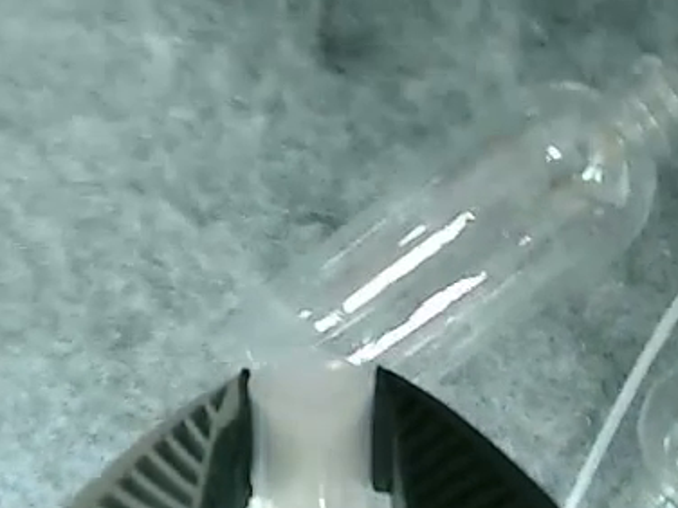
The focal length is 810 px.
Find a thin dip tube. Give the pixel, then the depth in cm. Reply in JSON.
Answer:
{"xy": [651, 348], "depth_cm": 20.3}

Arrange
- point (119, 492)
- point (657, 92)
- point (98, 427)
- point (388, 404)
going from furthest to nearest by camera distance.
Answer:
point (98, 427) → point (657, 92) → point (388, 404) → point (119, 492)

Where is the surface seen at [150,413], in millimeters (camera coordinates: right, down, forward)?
(-55, 46, 234)

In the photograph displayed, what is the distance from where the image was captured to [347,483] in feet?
0.416

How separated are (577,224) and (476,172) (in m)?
0.028

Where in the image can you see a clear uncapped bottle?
(487,242)

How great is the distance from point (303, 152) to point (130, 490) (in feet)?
0.408

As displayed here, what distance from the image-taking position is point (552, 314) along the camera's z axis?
207 millimetres

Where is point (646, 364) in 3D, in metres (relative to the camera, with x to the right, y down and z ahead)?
(0.078, 0.028, 0.203)

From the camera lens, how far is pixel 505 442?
0.214 meters

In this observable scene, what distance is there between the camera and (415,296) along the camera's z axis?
21.3 centimetres

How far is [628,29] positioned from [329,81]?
73 mm

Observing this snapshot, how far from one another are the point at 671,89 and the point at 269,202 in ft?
0.337

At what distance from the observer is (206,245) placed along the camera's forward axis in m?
0.222

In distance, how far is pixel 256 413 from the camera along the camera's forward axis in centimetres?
12.7

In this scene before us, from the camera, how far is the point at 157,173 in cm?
22.2

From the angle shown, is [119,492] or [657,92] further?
[657,92]

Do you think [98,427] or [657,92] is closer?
[657,92]

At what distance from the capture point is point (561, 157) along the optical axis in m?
0.201
